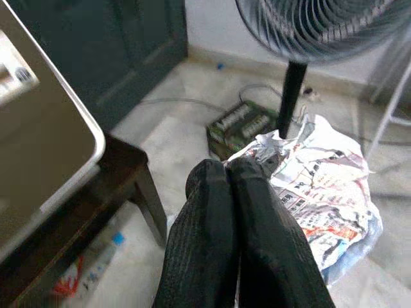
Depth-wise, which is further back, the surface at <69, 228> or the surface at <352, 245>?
the surface at <69, 228>
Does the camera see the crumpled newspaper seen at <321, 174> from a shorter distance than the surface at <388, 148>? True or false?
true
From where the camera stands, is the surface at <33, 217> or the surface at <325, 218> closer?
the surface at <325, 218>
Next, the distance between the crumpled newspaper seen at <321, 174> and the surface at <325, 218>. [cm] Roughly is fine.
2 cm
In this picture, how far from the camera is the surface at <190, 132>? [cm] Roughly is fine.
106 cm
